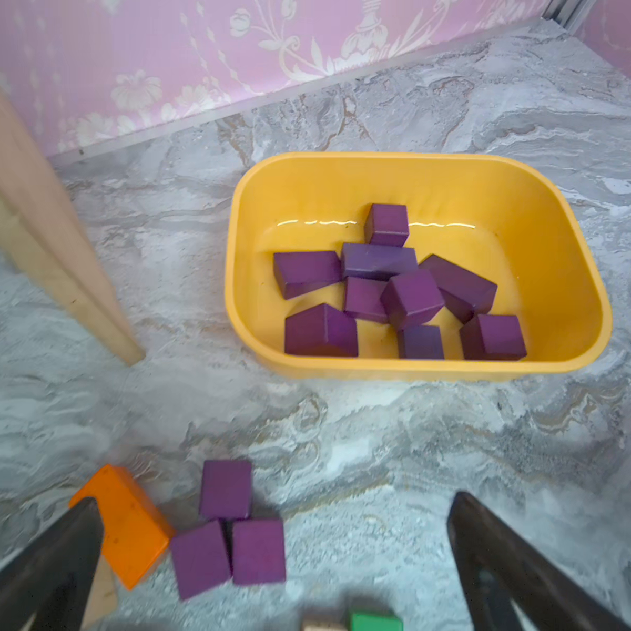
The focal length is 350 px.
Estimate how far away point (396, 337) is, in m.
0.282
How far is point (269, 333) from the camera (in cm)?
28.1
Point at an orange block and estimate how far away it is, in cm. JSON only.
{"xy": [125, 524], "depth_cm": 20.3}
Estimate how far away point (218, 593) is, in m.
0.213
